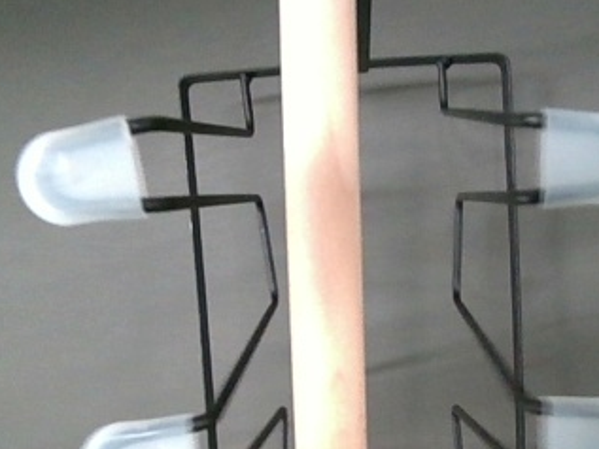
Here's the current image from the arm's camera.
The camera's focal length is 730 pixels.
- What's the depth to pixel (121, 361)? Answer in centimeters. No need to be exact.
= 39
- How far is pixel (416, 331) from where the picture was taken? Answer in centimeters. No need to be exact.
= 37
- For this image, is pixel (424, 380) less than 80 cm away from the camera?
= yep
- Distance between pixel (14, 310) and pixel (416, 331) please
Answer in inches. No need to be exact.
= 8
